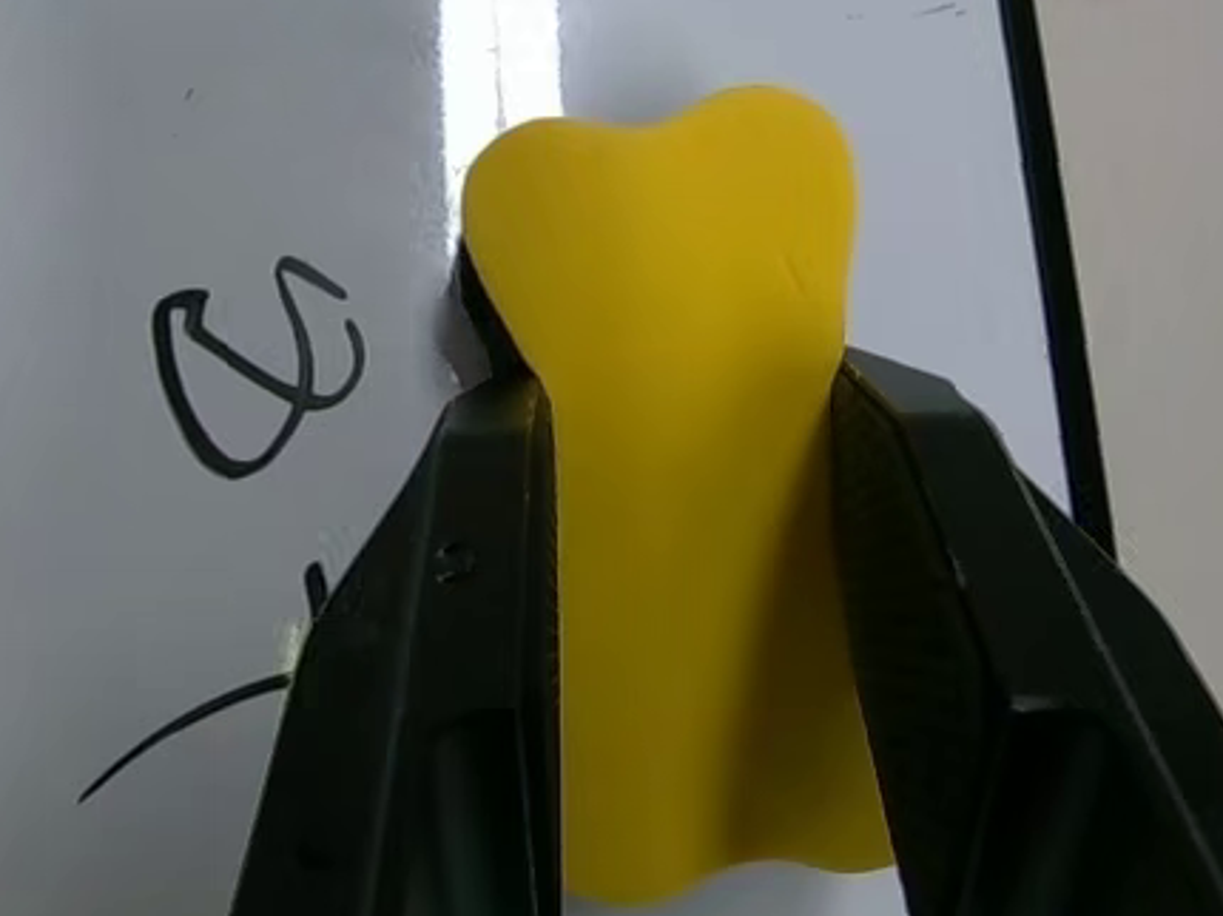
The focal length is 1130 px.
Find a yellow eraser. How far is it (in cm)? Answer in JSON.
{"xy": [678, 473], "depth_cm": 9.6}
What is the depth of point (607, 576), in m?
0.094
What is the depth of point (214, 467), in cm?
11.0
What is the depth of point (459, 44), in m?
0.123
